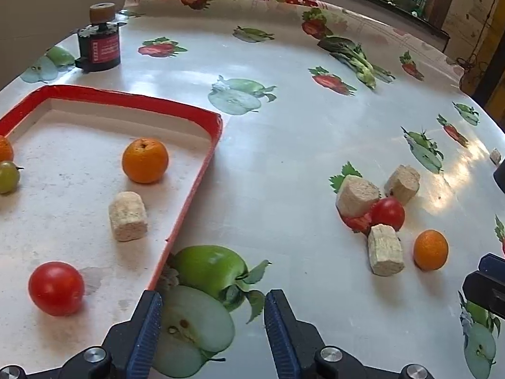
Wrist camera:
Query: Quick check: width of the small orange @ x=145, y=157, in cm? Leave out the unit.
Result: 3.5
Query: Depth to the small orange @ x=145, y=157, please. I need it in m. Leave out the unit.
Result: 0.208
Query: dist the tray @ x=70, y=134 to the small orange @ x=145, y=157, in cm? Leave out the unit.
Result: 10.7
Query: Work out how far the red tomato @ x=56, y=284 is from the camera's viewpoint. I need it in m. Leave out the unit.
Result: 0.141
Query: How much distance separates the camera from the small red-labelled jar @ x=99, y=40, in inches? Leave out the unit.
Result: 12.2
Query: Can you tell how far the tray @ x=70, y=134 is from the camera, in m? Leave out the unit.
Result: 0.256
